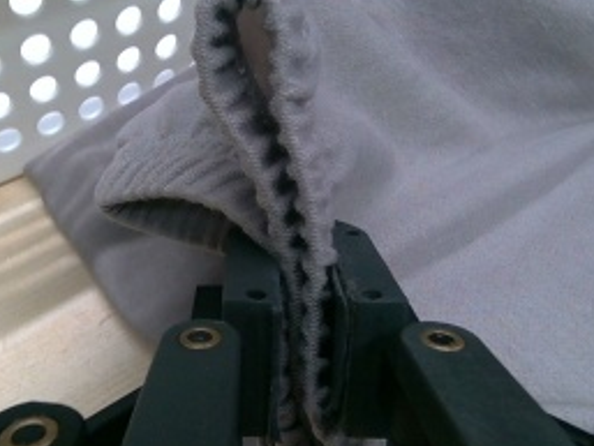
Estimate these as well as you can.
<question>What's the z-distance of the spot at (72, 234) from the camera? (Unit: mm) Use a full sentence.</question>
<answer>Seen from the camera, the spot at (72, 234) lies at a depth of 167mm.</answer>
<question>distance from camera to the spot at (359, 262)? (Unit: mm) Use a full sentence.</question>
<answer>From the viewpoint of this photo, the spot at (359, 262) is 91mm away.</answer>
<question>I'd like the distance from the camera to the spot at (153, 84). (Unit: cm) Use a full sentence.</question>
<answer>From where the picture was taken, the spot at (153, 84) is about 18.5cm away.</answer>
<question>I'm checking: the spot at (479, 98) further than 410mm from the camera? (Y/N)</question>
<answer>N</answer>
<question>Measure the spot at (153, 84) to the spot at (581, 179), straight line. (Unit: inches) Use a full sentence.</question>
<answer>Taking depth into account, the spot at (153, 84) and the spot at (581, 179) are 6.2in apart.</answer>
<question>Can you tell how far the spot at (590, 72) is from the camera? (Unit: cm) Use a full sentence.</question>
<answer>Relative to the camera, the spot at (590, 72) sits at a depth of 17.6cm.</answer>
